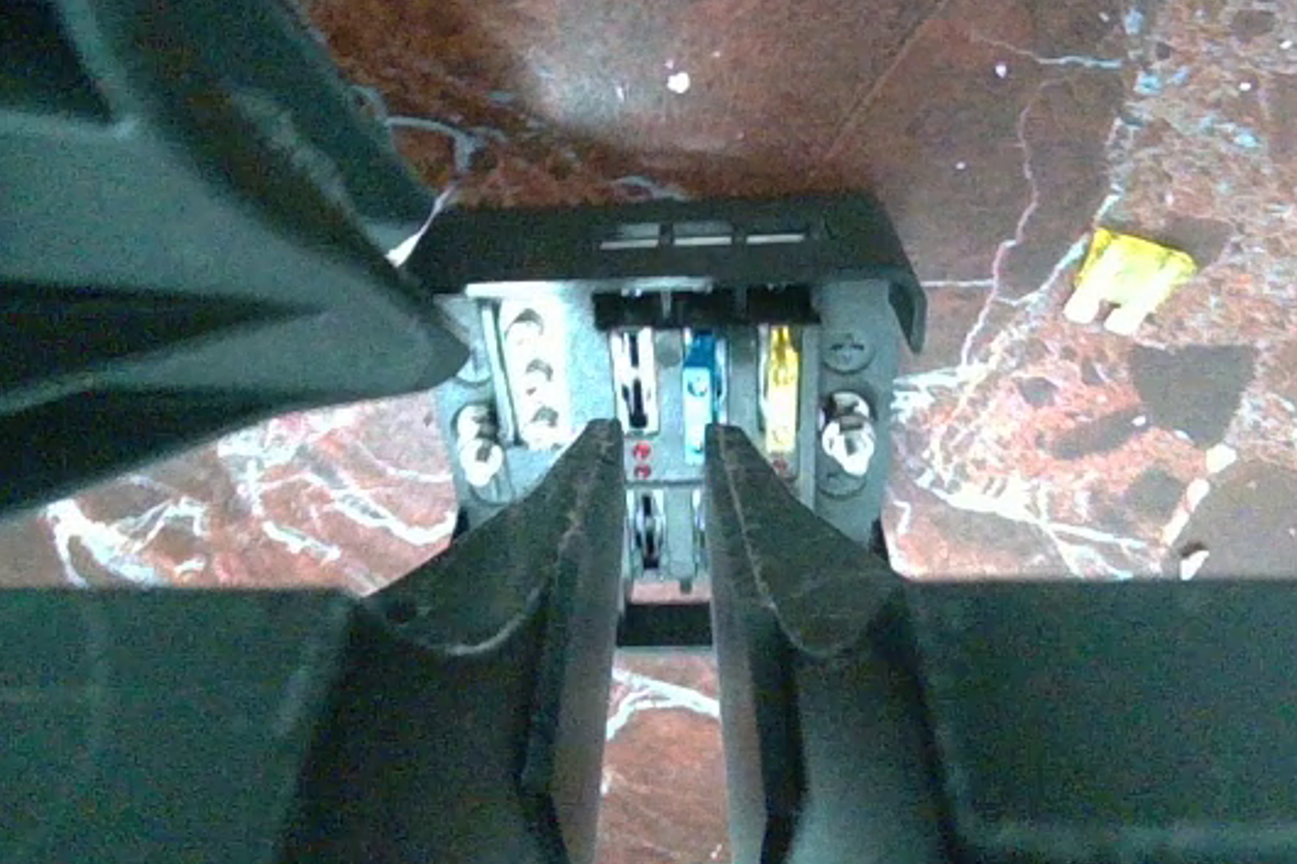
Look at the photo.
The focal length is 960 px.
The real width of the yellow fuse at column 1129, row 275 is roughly 1.8 centimeters.
